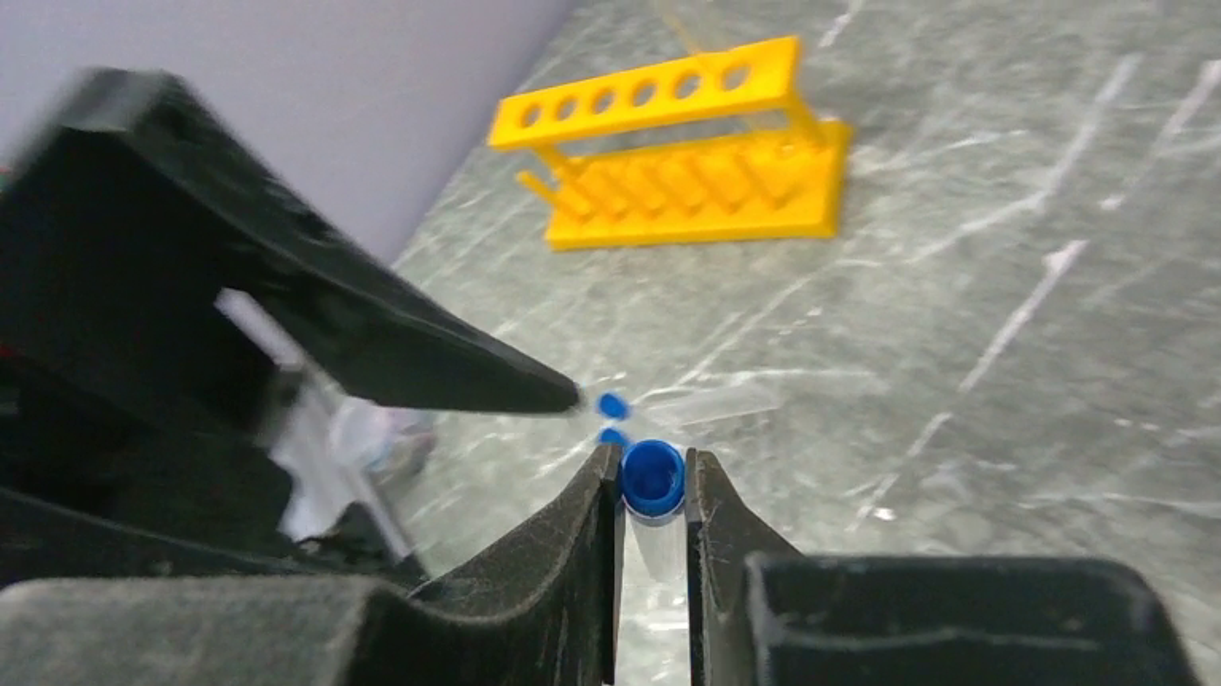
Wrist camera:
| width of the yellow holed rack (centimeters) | 11.6 |
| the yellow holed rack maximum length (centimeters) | 22.5 |
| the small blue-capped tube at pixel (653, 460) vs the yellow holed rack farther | yellow holed rack |
